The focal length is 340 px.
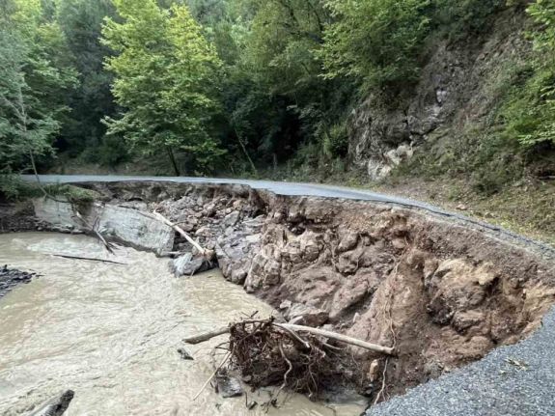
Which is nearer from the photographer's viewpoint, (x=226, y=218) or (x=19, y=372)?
(x=19, y=372)

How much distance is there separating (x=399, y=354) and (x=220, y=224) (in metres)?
9.27

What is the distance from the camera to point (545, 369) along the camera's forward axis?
101 inches

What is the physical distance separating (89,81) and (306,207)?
2360cm

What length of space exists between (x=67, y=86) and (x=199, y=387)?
26.1 metres

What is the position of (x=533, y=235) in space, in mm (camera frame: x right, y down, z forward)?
(4330, 474, 5483)

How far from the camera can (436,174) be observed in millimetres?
10654

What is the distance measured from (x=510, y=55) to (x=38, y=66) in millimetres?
25044

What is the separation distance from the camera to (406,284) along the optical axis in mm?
6034

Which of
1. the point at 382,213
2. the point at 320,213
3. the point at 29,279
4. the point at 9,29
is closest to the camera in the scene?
the point at 382,213

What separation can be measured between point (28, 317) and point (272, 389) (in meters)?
6.60

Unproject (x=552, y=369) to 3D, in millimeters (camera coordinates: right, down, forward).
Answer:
(2169, 1270, 2545)

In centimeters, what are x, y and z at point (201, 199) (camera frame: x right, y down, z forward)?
(-341, -39, 1540)

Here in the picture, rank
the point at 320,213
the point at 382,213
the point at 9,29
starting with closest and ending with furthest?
1. the point at 382,213
2. the point at 320,213
3. the point at 9,29

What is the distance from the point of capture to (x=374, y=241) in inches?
296

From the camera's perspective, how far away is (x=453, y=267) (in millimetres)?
5450

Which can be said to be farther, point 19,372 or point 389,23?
point 389,23

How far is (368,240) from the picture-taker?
765 centimetres

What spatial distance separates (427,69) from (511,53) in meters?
3.03

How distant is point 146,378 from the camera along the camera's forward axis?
5984mm

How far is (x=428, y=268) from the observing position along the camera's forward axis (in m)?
5.89

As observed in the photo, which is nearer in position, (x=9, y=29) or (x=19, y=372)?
(x=19, y=372)

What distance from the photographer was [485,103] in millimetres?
10079
